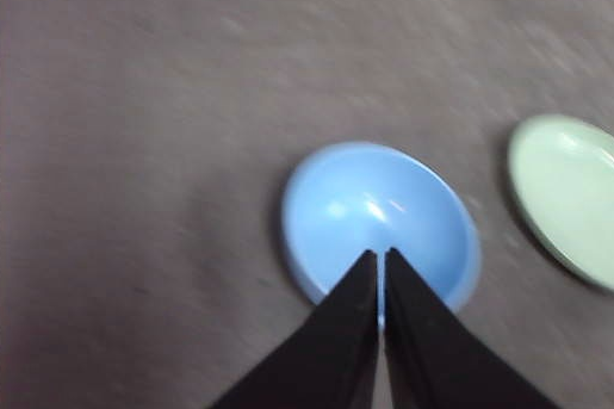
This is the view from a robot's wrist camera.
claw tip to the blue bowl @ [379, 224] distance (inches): 11
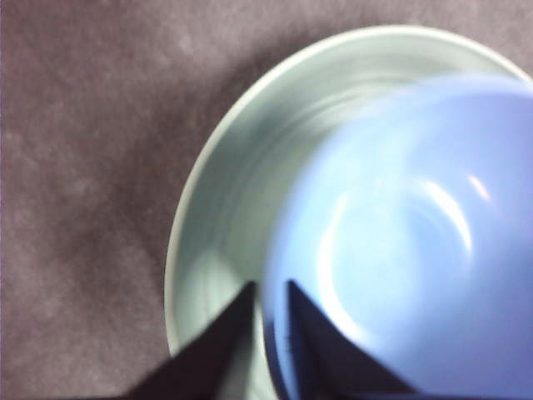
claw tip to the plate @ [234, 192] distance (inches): 2
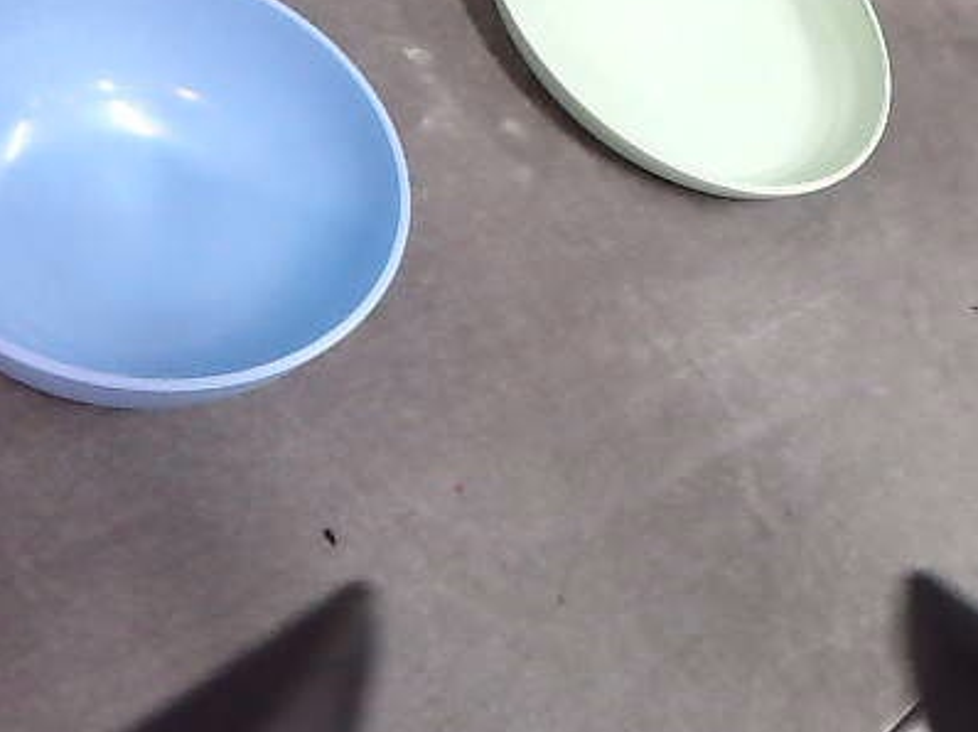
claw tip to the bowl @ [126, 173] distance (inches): 11
